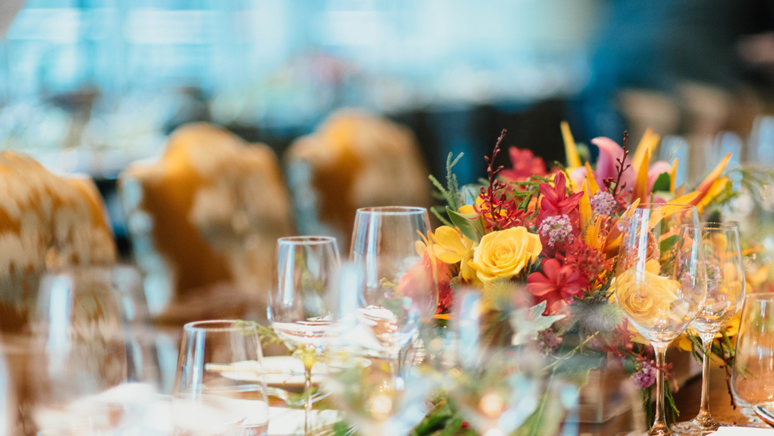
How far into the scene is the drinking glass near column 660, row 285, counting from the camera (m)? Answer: 1.43 m
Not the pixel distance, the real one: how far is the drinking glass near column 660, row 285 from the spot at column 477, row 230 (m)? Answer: 0.19 m
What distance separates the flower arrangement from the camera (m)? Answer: 1.47 m
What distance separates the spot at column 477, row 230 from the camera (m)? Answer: 1.52 m
